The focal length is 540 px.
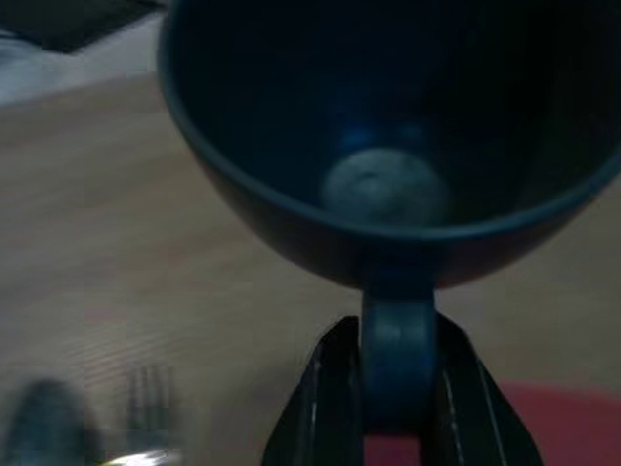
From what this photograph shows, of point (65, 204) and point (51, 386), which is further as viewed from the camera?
point (65, 204)

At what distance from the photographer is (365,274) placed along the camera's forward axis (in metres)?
0.086

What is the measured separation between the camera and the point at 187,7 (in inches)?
4.04

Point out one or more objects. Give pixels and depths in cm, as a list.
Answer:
- fork [146, 432]: 21.1 cm
- spoon [36, 450]: 20.9 cm

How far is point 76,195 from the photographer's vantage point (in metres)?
0.330

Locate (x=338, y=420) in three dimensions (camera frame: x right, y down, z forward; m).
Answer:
(0.004, 0.026, 0.074)

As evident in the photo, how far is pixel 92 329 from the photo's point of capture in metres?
0.251

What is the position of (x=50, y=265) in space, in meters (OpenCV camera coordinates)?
(-0.135, 0.017, 0.287)

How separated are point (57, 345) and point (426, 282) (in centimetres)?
21.2

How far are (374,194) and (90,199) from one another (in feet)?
0.755

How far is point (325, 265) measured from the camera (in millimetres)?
89

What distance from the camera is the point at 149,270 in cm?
27.7

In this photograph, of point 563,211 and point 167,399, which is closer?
point 563,211

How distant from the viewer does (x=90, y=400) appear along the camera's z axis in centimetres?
22.3

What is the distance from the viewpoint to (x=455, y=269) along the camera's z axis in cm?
8.1

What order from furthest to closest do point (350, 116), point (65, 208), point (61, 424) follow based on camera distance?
point (65, 208) → point (61, 424) → point (350, 116)

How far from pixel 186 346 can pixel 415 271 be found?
6.99 inches

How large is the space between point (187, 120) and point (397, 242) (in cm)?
3.8
